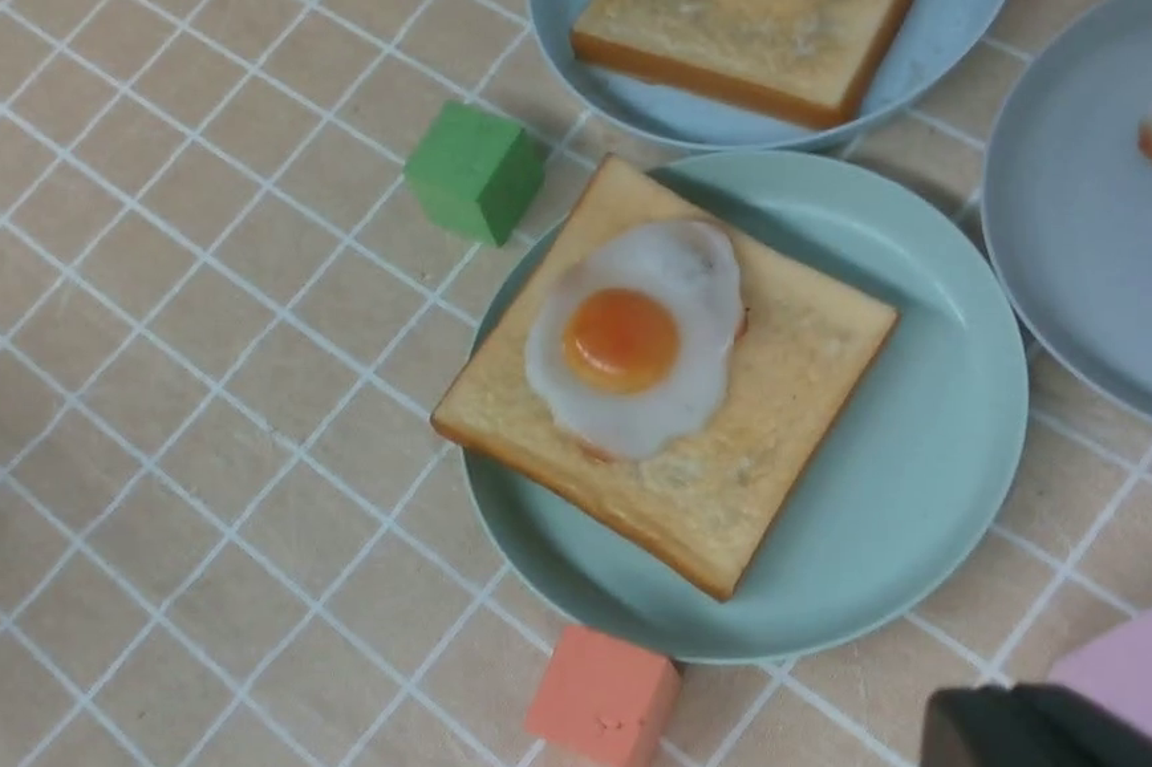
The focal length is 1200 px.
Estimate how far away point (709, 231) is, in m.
0.411
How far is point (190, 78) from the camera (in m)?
0.539
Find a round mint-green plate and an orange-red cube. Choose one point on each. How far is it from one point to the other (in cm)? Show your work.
Round mint-green plate: pixel (899, 495), depth ~ 39.5 cm
Orange-red cube: pixel (609, 681), depth ~ 36.5 cm
Offset across the image ~ 11.2 cm
Depth offset = 39.5 - 36.5 = 3.0 cm
Total distance = sqrt(offset across the image**2 + depth offset**2) = sqrt(11.2**2 + 3.0**2) = 11.6 cm
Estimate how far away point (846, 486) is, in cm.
40.1
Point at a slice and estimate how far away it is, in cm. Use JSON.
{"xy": [692, 502], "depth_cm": 39.2}
